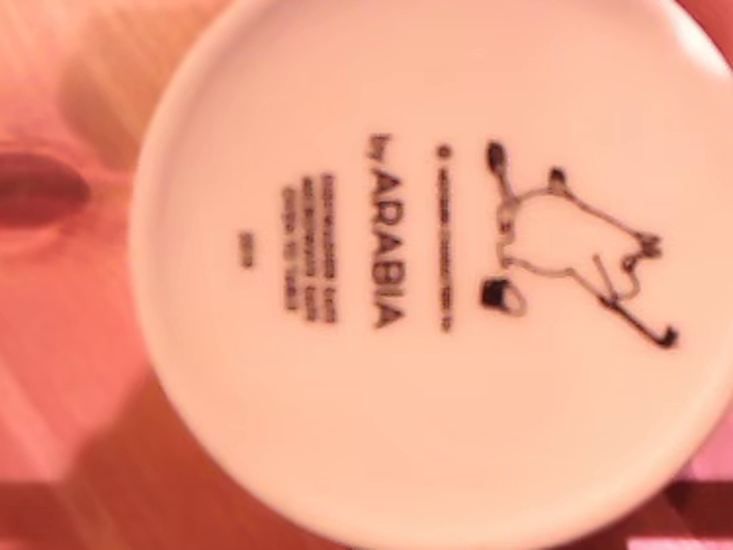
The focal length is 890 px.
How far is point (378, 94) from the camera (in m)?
0.096
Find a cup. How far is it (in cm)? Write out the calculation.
Position in the image: (452, 237)
Opposite edges: (172, 82), (681, 462)
Size in pixels = √((681 - 172)² + (462 - 82)²) = 635 px
Actual size ≈ 6.7 cm
Depth = focal length × actual size / size in pixels = 890 × 6.7 / 635 = 9.4 cm
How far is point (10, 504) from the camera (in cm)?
17.6
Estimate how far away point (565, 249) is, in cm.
9.5
